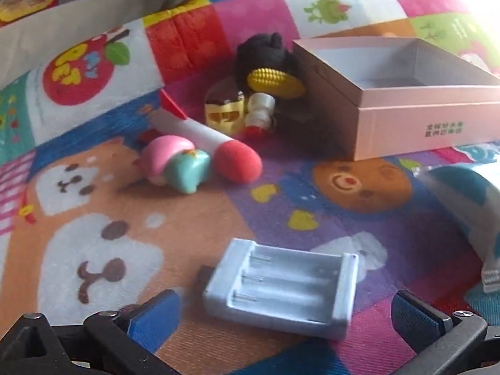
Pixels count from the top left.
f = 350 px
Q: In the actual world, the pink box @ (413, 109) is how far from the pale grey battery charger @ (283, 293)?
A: Approximately 20.5 centimeters.
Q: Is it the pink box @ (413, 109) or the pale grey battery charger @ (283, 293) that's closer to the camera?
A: The pale grey battery charger sits closer.
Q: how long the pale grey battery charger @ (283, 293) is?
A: Looks like 7.7 centimeters.
